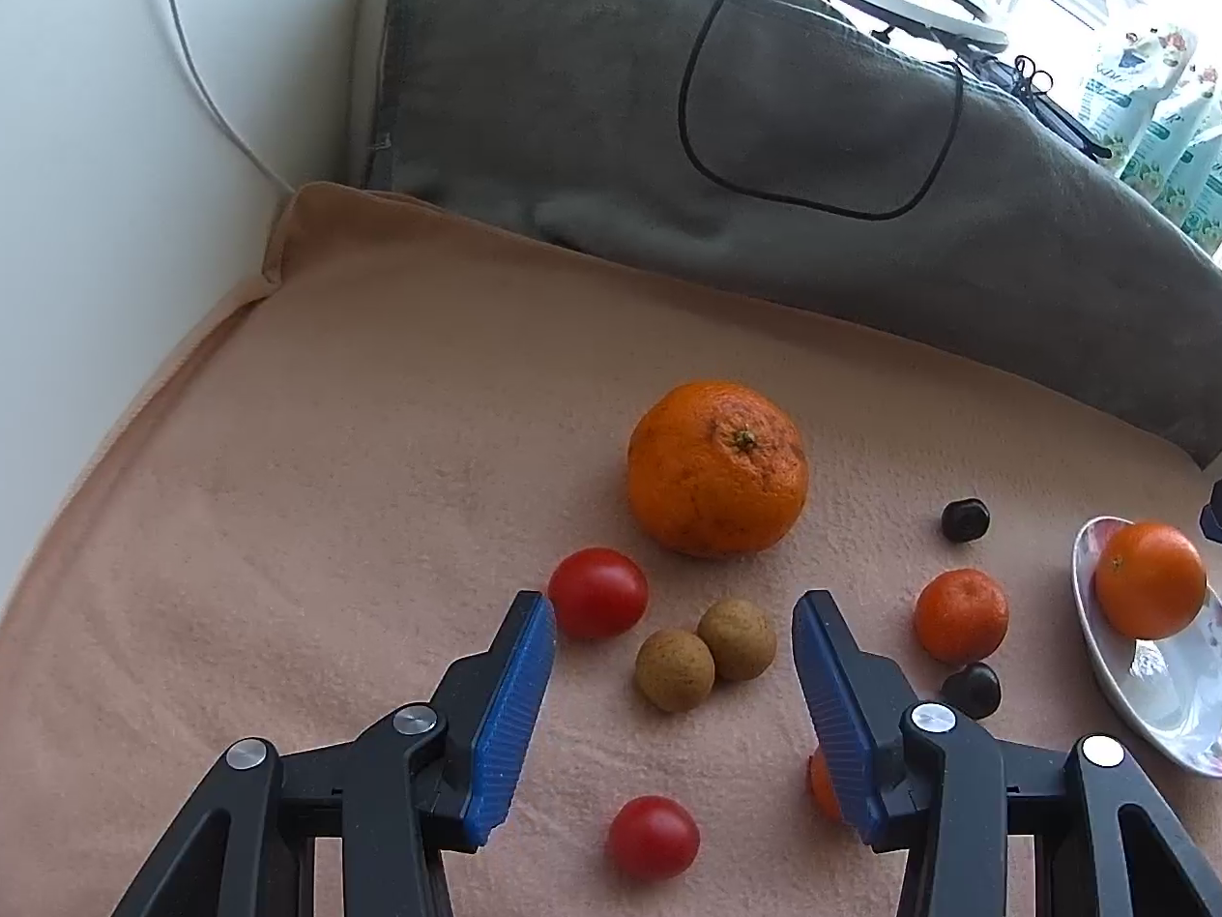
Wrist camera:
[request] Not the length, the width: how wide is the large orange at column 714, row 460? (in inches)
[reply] about 2.7 inches
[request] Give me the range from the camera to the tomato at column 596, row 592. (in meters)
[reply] about 0.187 meters
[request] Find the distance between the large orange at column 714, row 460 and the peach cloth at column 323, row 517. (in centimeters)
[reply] about 14.7 centimeters
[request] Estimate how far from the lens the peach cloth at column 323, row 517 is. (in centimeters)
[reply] about 19.4 centimeters
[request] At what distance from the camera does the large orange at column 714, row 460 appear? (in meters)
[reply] about 0.210 meters
